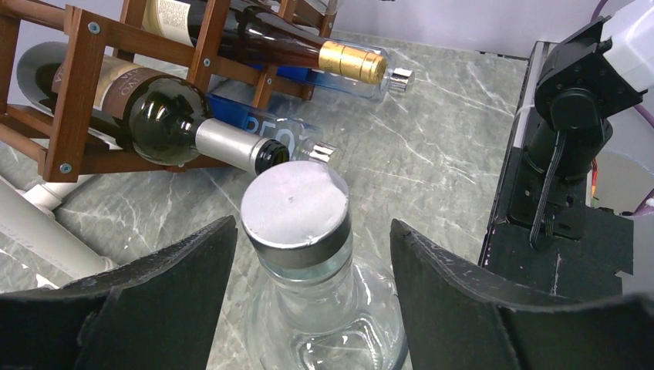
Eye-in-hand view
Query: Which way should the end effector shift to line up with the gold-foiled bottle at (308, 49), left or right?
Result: I'd say left.
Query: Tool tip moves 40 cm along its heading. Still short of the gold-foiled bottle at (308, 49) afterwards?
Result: no
